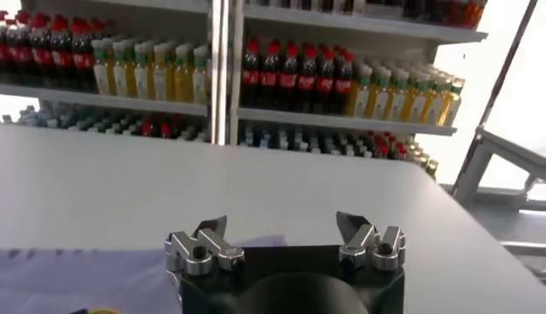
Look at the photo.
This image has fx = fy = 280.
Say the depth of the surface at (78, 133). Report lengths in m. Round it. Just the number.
0.56
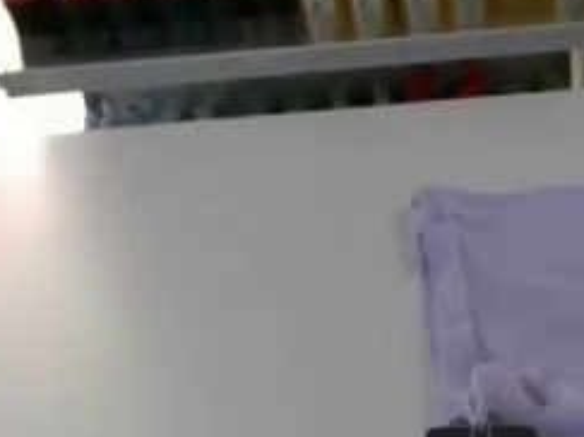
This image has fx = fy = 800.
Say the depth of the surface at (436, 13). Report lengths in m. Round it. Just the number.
1.15
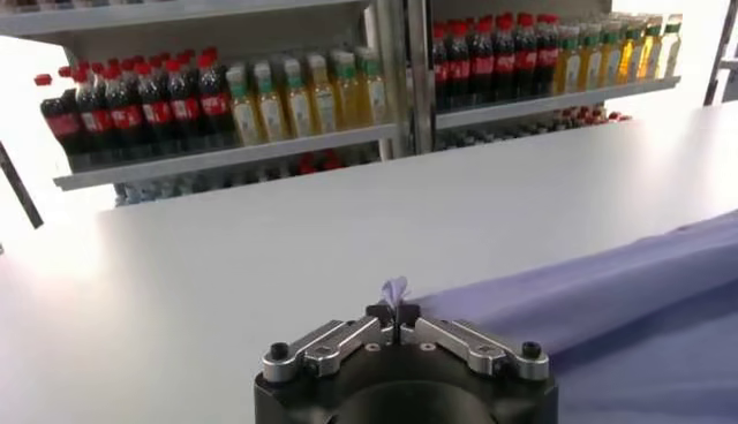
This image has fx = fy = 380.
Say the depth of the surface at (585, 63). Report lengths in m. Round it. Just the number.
1.15
